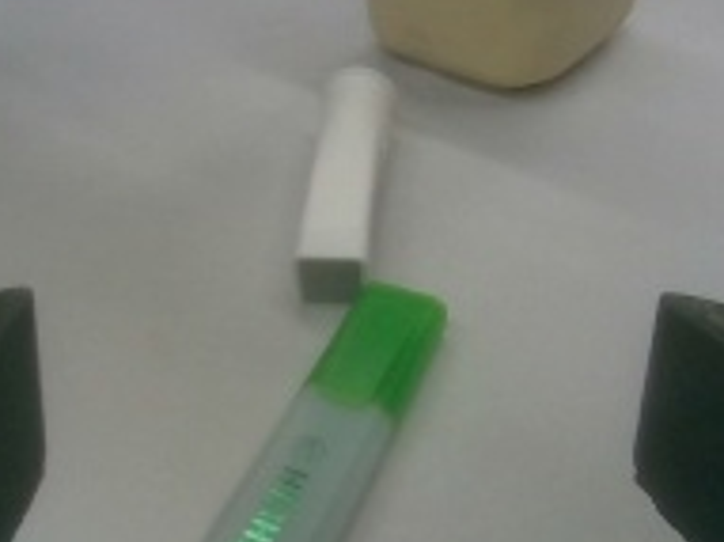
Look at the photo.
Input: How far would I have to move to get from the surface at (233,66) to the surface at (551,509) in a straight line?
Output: 0.22m.
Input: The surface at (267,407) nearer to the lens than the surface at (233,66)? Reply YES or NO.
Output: YES.
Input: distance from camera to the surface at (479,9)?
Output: 0.29m.
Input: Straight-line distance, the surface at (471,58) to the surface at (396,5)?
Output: 0.04m.
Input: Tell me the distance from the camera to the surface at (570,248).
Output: 0.25m.
